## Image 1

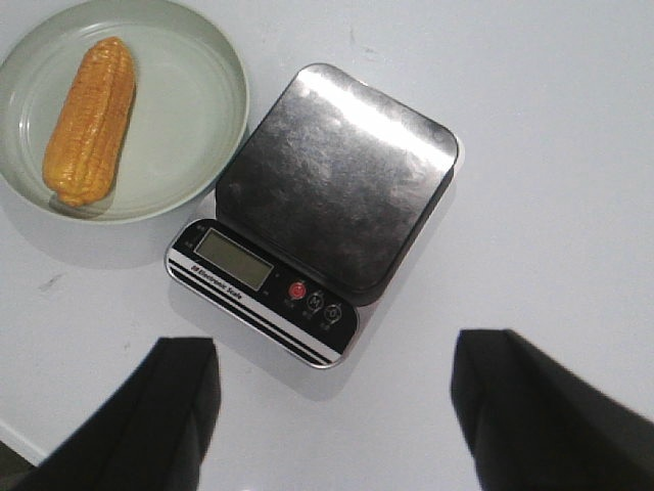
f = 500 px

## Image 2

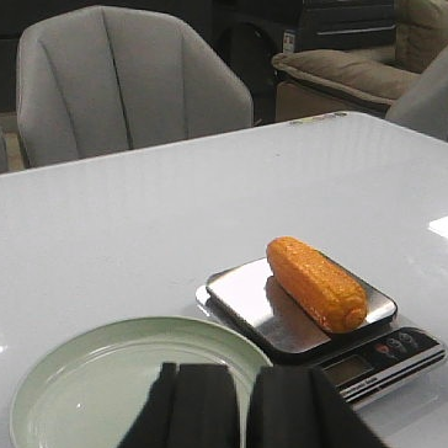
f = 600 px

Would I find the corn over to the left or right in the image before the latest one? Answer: Left
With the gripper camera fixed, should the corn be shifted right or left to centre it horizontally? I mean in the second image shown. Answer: Left
